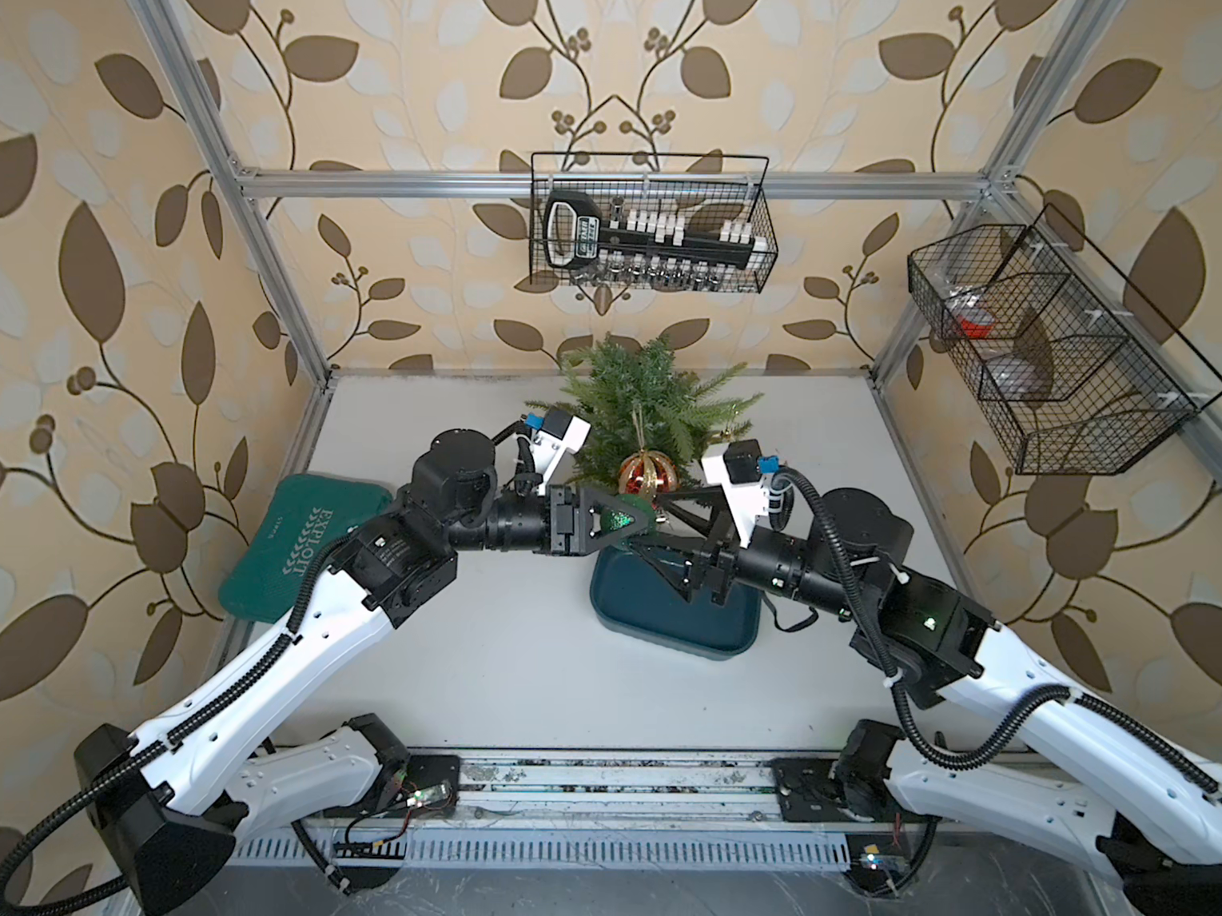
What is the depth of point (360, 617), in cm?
46.0
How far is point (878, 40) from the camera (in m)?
0.79
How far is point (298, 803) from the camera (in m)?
0.54
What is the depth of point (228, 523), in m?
0.97
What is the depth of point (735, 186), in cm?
92.3
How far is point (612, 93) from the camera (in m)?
0.85
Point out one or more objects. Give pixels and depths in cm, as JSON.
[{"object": "green plastic tool case", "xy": [304, 515], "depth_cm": 96.4}, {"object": "aluminium base rail", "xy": [559, 788], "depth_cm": 76.4}, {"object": "black socket set holder", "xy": [652, 246], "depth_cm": 85.1}, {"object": "red item in basket", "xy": [971, 331], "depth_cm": 83.7}]
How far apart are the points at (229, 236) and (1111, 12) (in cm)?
128.3
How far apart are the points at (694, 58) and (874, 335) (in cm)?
66.7
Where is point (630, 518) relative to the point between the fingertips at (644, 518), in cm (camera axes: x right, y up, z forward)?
-1.8, 0.5, -3.3
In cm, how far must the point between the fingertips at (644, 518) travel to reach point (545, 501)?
11.1
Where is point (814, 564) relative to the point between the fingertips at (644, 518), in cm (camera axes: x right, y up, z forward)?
12.7, -2.2, -11.3
